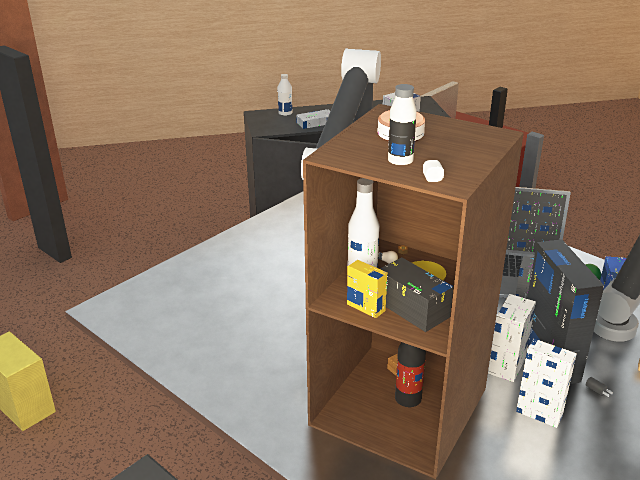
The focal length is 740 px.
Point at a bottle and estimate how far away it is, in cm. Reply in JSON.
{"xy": [364, 227], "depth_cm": 141.0}
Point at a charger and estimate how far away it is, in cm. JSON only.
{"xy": [433, 171], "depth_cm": 119.3}
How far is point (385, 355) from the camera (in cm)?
179.7
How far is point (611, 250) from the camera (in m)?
3.907
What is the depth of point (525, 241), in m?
2.151
